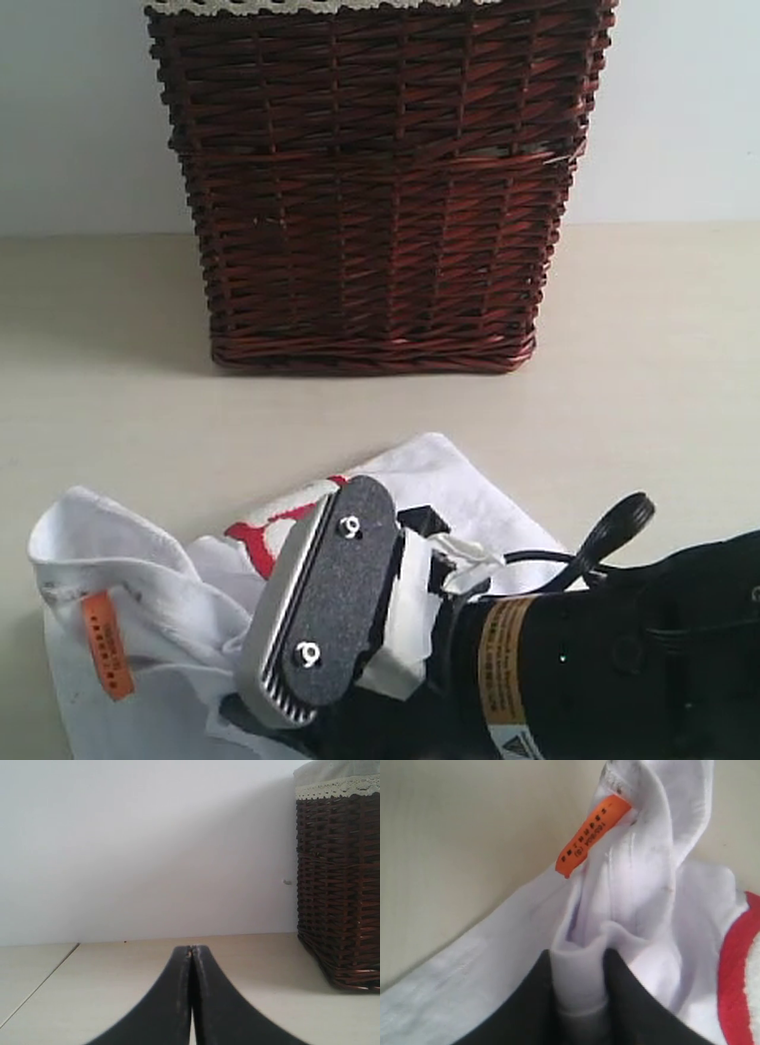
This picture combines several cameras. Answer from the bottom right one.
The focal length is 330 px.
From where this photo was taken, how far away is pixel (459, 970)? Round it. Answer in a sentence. I'd estimate 21 centimeters.
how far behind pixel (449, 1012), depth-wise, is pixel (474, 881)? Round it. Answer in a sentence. It's 5 centimeters deeper.
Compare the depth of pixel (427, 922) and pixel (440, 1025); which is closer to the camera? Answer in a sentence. Pixel (440, 1025) is nearer the lens.
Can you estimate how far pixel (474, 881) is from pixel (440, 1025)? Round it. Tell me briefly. Around 10 centimeters.
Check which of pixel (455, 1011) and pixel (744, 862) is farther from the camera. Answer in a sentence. I think pixel (744, 862).
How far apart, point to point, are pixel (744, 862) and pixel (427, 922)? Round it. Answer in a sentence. It's about 25 centimeters.
